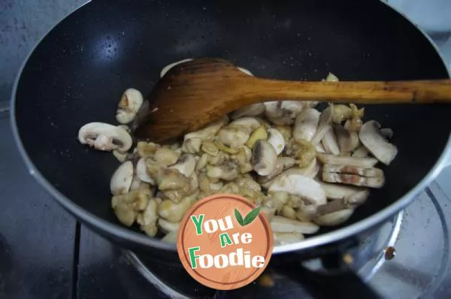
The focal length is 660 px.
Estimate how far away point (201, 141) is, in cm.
45.7
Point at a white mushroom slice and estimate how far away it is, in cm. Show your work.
Location: (346, 161)
Endpoints: (316, 157), (376, 163)
Size in pixels = sqrt((376 - 316)^2 + (163 - 157)^2) = 60 px
True size: about 4.0 cm
Distance from the camera = focal length * true size / size in pixels = 660 * 4.0 / 60 = 44.0 cm
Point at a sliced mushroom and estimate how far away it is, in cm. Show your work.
Location: (354, 179)
Endpoints: (322, 176), (384, 183)
Size in pixels = sqrt((384 - 322)^2 + (183 - 176)^2) = 62 px
True size: about 4.0 cm
Distance from the camera = focal length * true size / size in pixels = 660 * 4.0 / 62 = 42.6 cm
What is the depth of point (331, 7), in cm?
47.7
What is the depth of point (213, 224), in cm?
36.1
